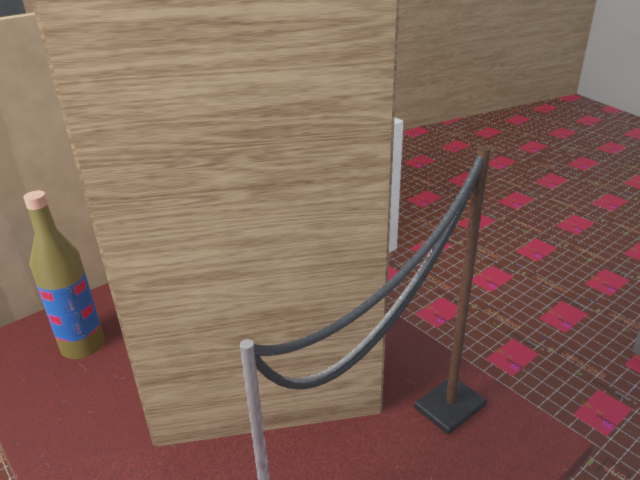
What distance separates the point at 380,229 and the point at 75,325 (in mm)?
573

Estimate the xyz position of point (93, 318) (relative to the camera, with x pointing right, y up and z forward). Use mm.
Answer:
(-390, -135, 1000)

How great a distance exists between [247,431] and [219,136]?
0.465 m

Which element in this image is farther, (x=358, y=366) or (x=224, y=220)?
(x=358, y=366)

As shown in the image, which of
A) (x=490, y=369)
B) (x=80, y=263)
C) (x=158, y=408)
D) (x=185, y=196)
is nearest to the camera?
(x=185, y=196)

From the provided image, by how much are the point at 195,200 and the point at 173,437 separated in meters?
0.390

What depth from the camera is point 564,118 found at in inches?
144.87

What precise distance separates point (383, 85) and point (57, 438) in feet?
2.283

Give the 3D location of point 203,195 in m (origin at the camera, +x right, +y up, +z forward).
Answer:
(-0.130, 0.050, 0.650)

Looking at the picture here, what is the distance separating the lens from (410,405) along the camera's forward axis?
0.901 metres

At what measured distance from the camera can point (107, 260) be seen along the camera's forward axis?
0.674 m

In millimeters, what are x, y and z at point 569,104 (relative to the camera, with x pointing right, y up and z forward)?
(1674, 909, 3894)

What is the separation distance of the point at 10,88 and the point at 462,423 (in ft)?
2.941

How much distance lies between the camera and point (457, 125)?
11.905 feet

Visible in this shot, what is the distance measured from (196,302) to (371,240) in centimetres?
23.1

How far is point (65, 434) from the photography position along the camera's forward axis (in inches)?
34.32

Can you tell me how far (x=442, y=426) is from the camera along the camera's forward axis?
0.852m

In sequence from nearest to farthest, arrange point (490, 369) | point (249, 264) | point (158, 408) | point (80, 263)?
point (249, 264), point (158, 408), point (80, 263), point (490, 369)

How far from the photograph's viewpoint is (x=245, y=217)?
67.3 cm

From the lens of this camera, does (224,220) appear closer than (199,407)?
Yes

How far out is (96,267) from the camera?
1.190m

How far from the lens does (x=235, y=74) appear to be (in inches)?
23.07
